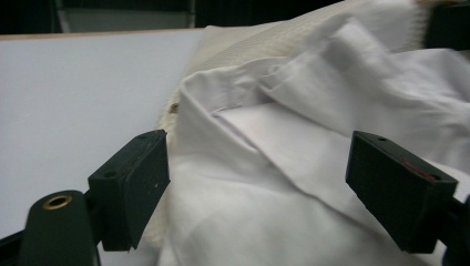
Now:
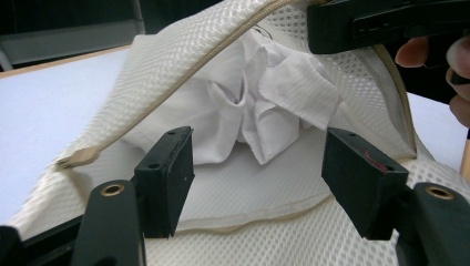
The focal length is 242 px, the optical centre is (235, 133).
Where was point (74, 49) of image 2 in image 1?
[127, 30]
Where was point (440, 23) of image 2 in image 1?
moved
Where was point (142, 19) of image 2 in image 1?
[194, 12]
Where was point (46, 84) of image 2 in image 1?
[132, 46]
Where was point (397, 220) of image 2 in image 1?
on the gripper
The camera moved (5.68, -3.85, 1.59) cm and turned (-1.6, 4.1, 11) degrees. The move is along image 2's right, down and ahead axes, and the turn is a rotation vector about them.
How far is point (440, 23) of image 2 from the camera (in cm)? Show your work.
Match in image 1: it moved, so can't triangulate
Estimated depth ≈ 9.9 cm
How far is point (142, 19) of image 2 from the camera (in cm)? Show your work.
Match in image 1: (194, 12)
Lens distortion: small
Corrected for the turn = (194, 12) rotated by (1.6, -4.1, -11) degrees = (151, 13)
Disparity in x = 151 - 142 = 9 px, too small to triangulate
Estimated depth ≈ 154.9 cm
